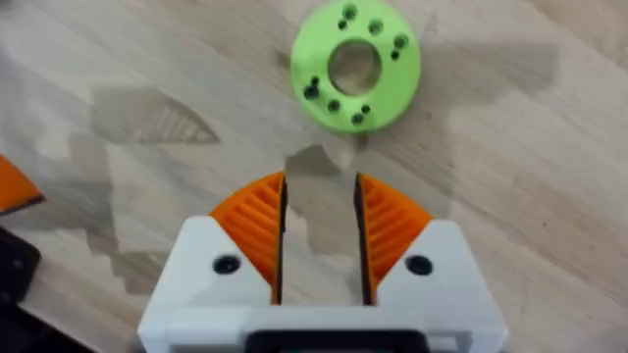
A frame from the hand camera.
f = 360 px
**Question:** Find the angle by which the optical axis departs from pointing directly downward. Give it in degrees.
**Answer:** 17

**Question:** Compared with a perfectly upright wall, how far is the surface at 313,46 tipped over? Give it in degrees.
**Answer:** 89

